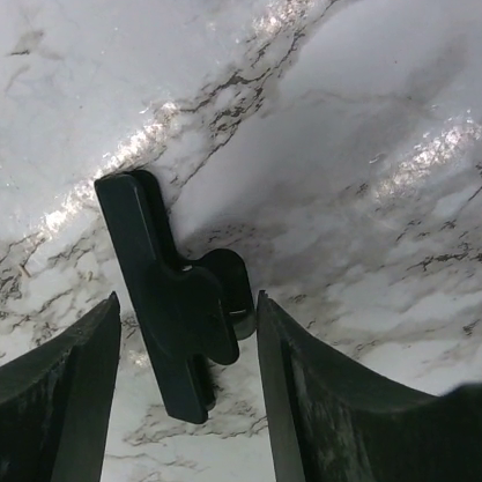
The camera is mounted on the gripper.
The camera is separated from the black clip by 15.2cm.
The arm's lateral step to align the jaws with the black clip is 0.2cm to the right.
